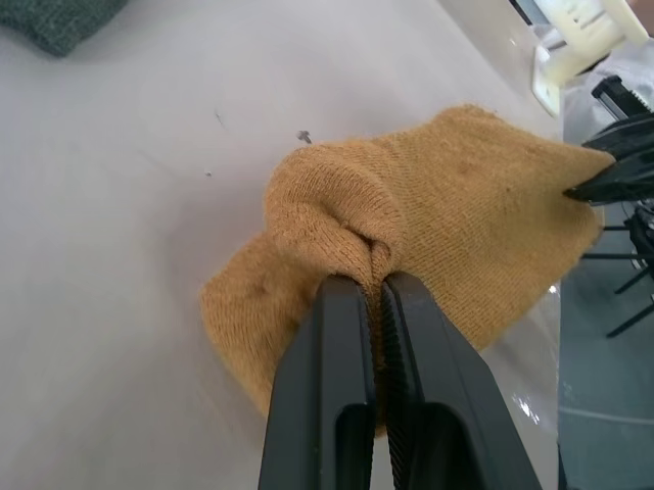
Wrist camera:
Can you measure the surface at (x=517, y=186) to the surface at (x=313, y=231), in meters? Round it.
0.09 m
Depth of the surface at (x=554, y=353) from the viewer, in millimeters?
213 mm
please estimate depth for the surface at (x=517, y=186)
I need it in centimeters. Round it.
14 cm
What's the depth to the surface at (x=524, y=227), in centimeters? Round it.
15 cm
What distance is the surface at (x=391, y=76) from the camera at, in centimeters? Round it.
24 cm
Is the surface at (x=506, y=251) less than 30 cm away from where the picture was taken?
yes
